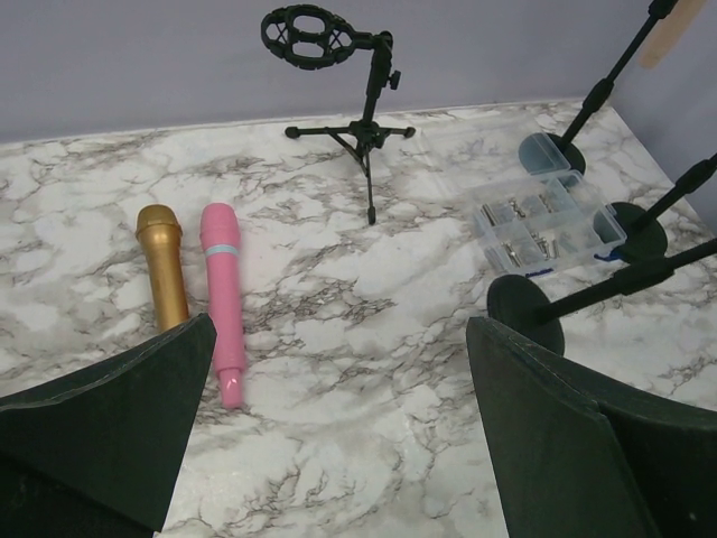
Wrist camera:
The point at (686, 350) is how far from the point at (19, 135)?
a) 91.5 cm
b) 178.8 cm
a
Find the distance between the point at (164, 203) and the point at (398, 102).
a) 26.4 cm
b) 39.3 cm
b
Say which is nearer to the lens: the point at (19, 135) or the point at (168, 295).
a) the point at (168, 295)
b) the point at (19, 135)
a
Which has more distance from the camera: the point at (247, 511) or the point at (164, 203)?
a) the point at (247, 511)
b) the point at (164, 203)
b
